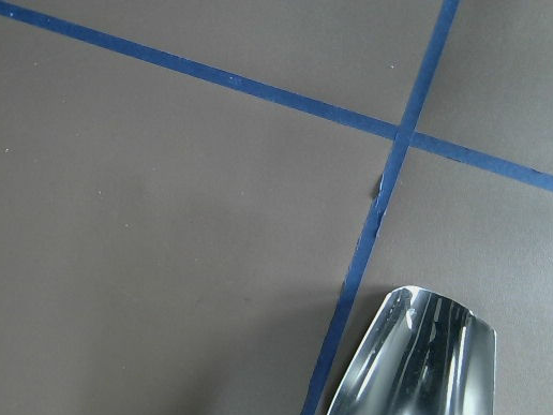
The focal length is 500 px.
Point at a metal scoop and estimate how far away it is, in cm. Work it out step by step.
Position in the image: (410, 413)
Edges: (333, 398), (493, 406)
Size in pixels = sqrt((493 - 333)^2 + (406 - 398)^2) = 160 px
True size: about 9.9 cm
Depth = focal length * true size / size in pixels = 500 * 9.9 / 160 = 30.9 cm
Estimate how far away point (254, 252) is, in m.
0.34
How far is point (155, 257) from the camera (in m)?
0.34
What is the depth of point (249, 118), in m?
0.34
